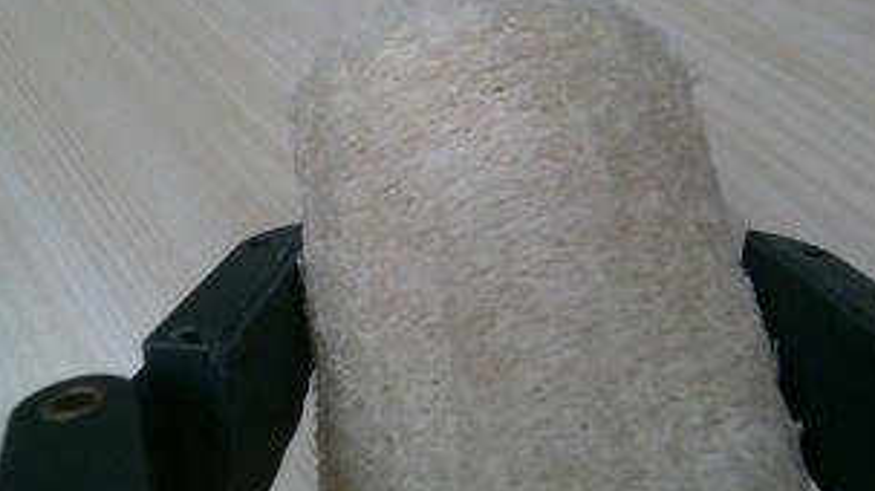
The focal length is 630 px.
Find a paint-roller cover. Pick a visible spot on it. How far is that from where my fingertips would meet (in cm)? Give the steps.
Where the fingertips would meet: at (513, 255), depth ≈ 11.2 cm
Paint-roller cover: at (555, 428), depth ≈ 6.4 cm
Forward = object depth - fingertip depth = 6.4 - 11.2 = -4.8 cm
Right of the fingertips ≈ 0.1 cm
Down from the fingertips ≈ 1.5 cm
Distance = √(forward² + right² + down²) = √((-4.8)² + 0.1² + 1.5²) = 5.0 cm
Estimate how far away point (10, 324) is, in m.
0.150
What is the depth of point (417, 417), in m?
0.069
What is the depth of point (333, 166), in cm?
8.1
